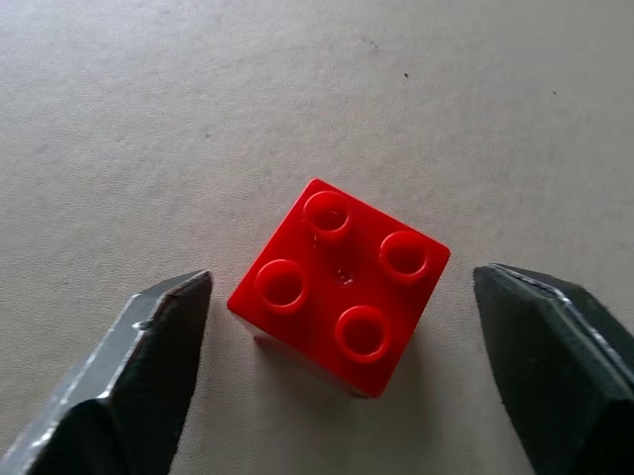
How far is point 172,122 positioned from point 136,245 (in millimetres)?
45

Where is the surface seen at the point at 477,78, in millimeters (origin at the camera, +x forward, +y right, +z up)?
(142, 61, 58)

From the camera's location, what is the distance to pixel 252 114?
133 mm

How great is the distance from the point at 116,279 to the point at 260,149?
0.058 metres

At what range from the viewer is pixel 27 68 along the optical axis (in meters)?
0.136

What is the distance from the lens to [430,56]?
14.6 cm

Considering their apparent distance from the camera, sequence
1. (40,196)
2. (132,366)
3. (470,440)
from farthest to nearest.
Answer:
(40,196) > (470,440) > (132,366)

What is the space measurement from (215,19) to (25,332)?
4.98 inches

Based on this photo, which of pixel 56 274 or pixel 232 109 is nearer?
pixel 56 274

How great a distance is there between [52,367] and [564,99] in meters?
0.181

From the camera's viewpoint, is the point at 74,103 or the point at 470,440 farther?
the point at 74,103

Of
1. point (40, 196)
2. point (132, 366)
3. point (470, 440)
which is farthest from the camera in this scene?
point (40, 196)

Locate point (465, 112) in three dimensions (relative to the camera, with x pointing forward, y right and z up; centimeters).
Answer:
(13.6, 5.3, 4.4)

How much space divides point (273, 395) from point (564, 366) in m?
0.063

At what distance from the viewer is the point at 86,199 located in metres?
0.116

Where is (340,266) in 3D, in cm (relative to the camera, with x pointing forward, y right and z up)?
(8.3, 0.6, -0.6)

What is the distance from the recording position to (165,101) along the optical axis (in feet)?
0.437

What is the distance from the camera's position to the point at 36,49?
13.9 centimetres

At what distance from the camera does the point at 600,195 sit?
12.4 cm

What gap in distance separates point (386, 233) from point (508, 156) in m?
0.069

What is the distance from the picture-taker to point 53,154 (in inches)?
4.80

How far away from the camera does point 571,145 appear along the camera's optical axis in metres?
0.131
